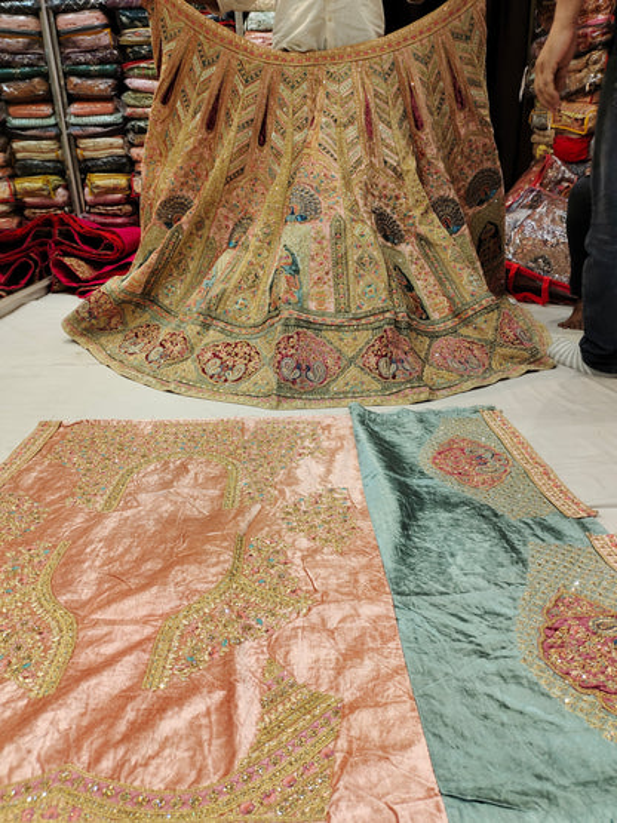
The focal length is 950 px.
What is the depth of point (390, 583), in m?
1.695
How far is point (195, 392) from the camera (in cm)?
253.2
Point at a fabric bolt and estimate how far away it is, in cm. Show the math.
Position in the image: (89, 57)
Edge pixels: (63, 58), (119, 55)
Span in pixels = sqrt((119 - 63)^2 + (58 - 55)^2) = 56 px
Actual span: about 28.0 cm
Depth = focal length * actual span / span in pixels = 950 * 28.0 / 56 = 475.0 cm
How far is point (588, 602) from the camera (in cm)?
162.9
